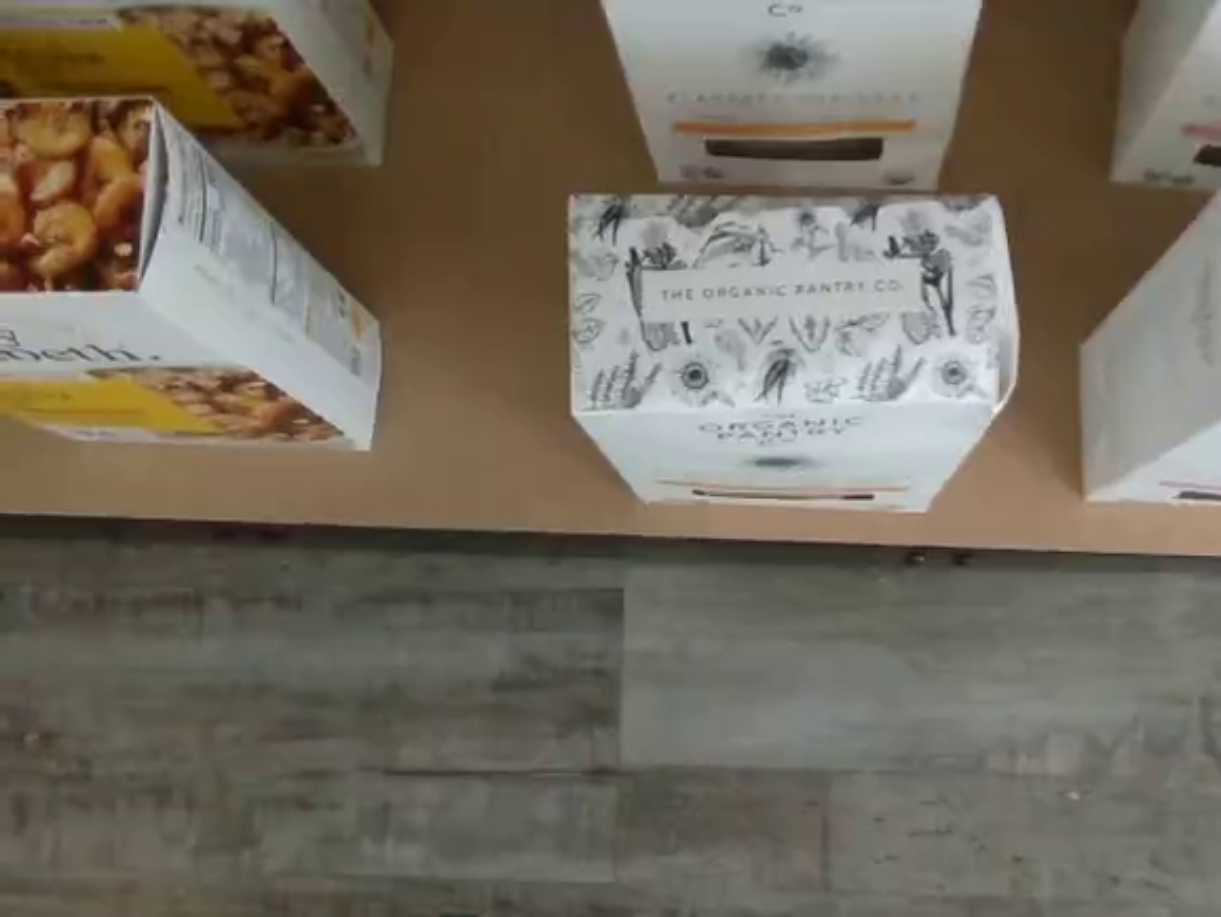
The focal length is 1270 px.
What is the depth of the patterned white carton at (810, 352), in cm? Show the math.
True span ≈ 12.3 cm
Endpoints: (572, 351), (1016, 354)
Span in pixels = √((1016 - 572)² + (354 - 351)²) = 444 px
Distance from the camera = focal length · true span / span in pixels = 1270 · 12.3 / 444 = 35.2 cm
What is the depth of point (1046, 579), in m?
0.591
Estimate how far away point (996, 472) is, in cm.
52.8
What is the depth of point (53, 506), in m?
0.557
